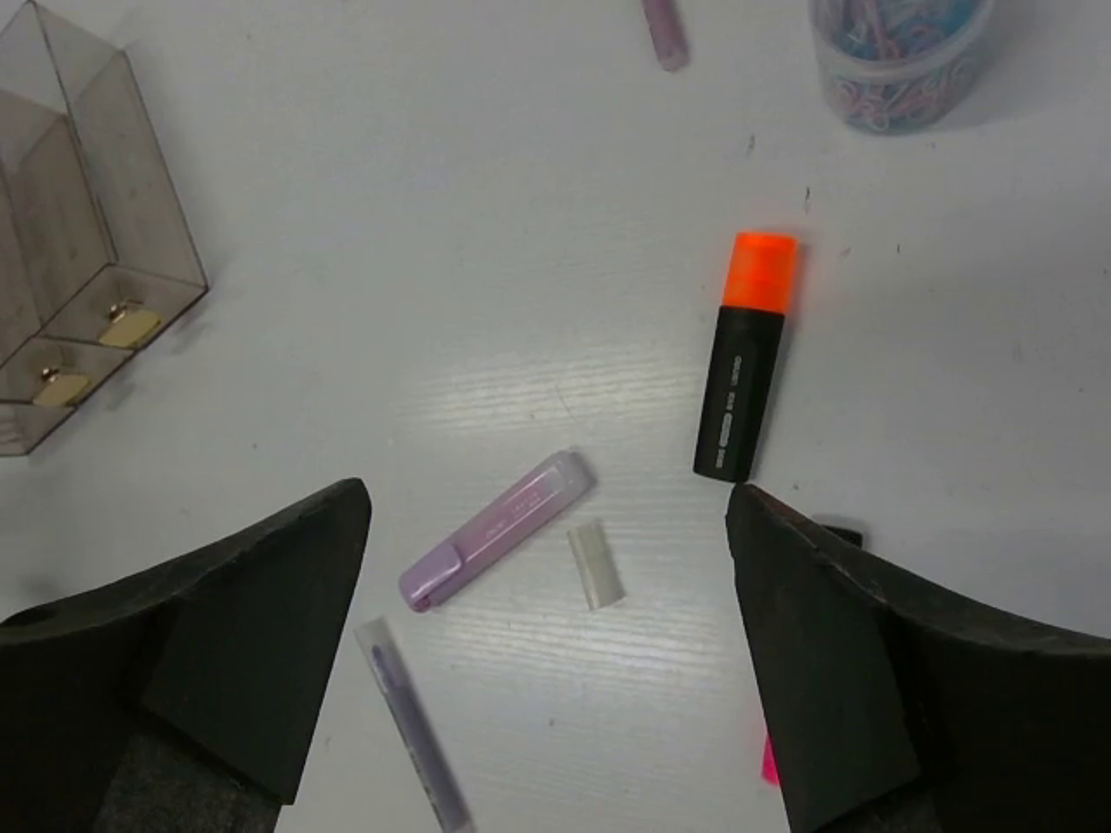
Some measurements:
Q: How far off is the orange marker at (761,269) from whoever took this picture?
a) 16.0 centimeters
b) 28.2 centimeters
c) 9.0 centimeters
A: b) 28.2 centimeters
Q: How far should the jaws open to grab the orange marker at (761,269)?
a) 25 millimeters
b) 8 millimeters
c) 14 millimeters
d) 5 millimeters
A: a) 25 millimeters
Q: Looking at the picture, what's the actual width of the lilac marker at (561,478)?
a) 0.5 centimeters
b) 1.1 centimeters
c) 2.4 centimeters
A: c) 2.4 centimeters
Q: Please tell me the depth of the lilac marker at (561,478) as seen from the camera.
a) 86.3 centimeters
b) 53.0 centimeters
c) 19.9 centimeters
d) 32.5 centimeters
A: d) 32.5 centimeters
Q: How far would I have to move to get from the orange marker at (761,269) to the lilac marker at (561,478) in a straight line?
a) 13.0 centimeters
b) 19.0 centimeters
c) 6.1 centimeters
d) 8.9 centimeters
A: a) 13.0 centimeters
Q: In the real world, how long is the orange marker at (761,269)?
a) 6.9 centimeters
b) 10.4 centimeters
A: b) 10.4 centimeters
